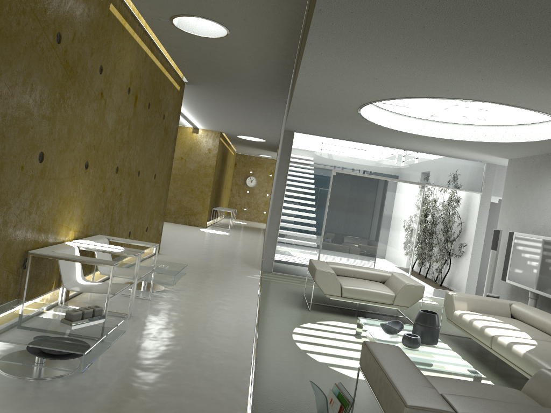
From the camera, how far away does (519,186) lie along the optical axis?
775 centimetres

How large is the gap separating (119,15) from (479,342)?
207 inches

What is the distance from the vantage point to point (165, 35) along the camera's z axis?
6.29 meters

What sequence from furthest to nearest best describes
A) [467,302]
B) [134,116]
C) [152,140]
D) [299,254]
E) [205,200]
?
[205,200]
[299,254]
[152,140]
[134,116]
[467,302]

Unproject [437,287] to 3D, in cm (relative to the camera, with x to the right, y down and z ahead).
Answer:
(329, 165, 968)

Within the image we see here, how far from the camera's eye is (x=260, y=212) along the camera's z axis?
950 inches

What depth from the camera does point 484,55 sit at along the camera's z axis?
352 cm

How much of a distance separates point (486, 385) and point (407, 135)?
497 centimetres

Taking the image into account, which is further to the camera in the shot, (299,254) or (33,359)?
(299,254)

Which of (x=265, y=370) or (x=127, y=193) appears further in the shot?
(x=127, y=193)

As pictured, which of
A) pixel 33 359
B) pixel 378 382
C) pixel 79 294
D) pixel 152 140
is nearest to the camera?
pixel 378 382

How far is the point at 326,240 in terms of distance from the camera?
355 inches

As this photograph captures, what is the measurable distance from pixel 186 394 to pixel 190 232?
1108cm

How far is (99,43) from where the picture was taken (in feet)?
15.7

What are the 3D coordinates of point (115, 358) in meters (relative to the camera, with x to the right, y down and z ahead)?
(-1.24, 1.18, 3.70)

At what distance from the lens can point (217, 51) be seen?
6.65 meters

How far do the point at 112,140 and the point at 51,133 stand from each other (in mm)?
1554

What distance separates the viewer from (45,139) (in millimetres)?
3993

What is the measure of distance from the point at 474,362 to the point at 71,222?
14.7ft

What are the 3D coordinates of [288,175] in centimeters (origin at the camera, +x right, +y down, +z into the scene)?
(24, -60, 903)

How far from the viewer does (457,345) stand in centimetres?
576

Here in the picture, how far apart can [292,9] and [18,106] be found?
2.71 m
